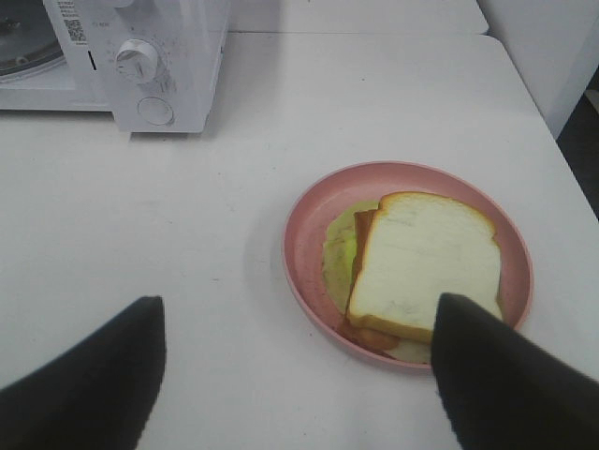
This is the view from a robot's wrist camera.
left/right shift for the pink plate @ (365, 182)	7.3 centimetres right
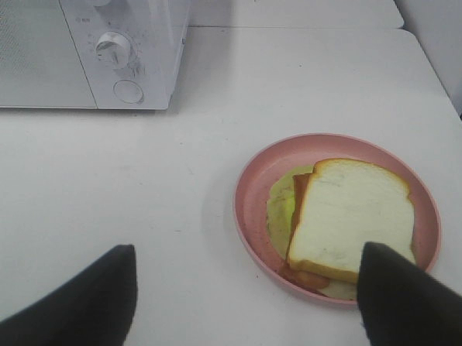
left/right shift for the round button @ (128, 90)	14.3 centimetres left
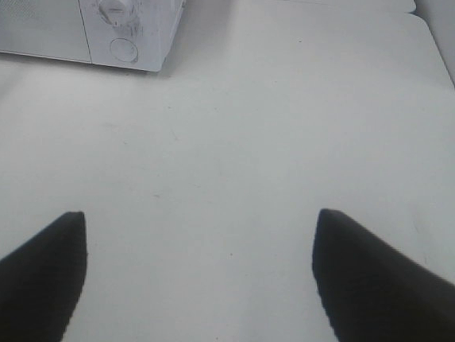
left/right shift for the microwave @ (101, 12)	10.4 centimetres left
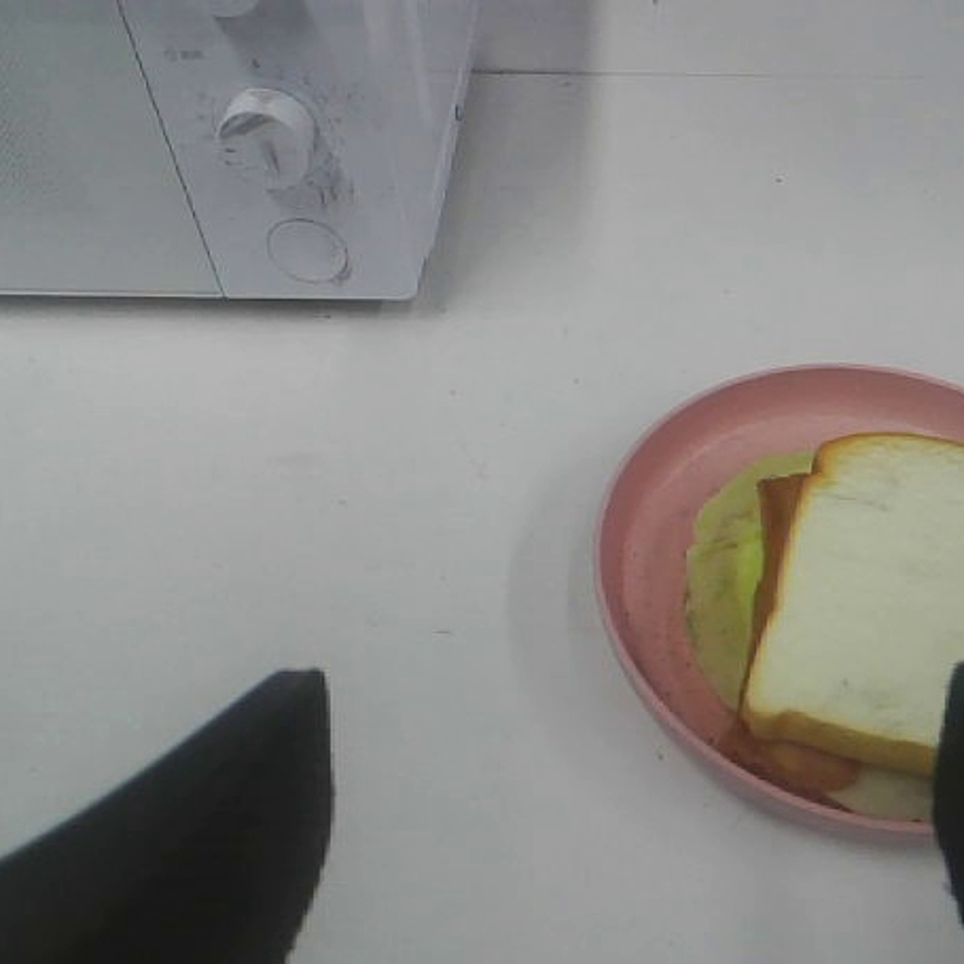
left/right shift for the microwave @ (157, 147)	19.4 centimetres left
